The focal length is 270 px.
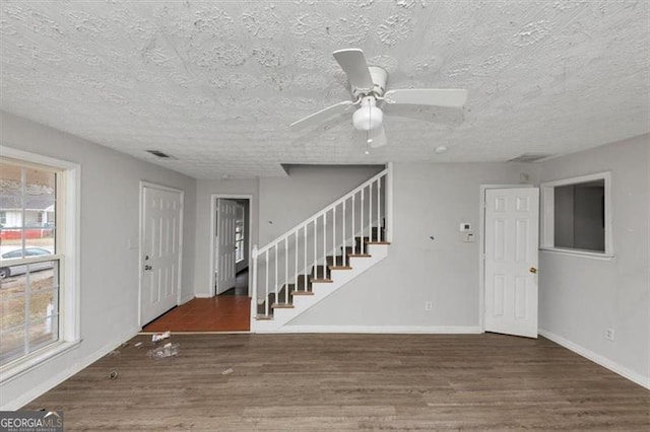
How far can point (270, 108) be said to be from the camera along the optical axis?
6.14 feet

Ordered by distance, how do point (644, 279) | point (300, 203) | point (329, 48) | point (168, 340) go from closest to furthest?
point (329, 48), point (644, 279), point (168, 340), point (300, 203)

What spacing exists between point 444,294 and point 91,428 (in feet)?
12.3

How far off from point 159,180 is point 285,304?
2578 millimetres

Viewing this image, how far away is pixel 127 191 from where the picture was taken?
10.7 ft

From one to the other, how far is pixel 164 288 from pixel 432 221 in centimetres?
411

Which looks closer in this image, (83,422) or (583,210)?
(83,422)

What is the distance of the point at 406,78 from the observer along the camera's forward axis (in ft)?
4.83

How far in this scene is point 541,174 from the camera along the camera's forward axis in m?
3.64

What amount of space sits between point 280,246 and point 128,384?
2.61 metres

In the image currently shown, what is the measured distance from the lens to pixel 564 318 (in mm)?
3266

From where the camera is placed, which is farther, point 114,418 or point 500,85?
point 114,418

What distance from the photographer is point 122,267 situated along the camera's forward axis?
3.20 meters

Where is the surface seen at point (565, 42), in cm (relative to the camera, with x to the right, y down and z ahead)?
(106, -77, 118)

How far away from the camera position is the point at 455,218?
3664mm

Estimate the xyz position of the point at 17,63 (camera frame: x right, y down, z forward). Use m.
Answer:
(-1.55, -0.77, 1.35)

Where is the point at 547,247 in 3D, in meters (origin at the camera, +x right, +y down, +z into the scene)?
(2.93, 0.42, 3.52)

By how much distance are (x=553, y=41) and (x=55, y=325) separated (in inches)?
164

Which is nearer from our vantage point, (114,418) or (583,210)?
(114,418)

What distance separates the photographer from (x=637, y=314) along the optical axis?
8.31 feet

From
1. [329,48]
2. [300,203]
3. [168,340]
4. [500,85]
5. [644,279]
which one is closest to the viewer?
[329,48]

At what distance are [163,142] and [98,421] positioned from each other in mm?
2391

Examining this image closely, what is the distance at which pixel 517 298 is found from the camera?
348cm
